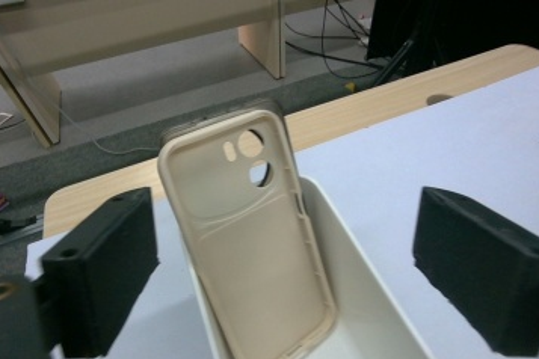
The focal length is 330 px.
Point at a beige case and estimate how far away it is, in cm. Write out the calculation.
Position in the image: (227, 163)
Edge pixels: (190, 256), (309, 223)
Size in the image = √((309 - 190)² + (256 - 223)²) = 123 px
Actual size ≈ 8.3 cm
Depth = focal length · actual size / size in the image = 330 · 8.3 / 123 = 22.3 cm
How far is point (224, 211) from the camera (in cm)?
20.6
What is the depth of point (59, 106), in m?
1.79
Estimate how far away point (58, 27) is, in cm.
128.2
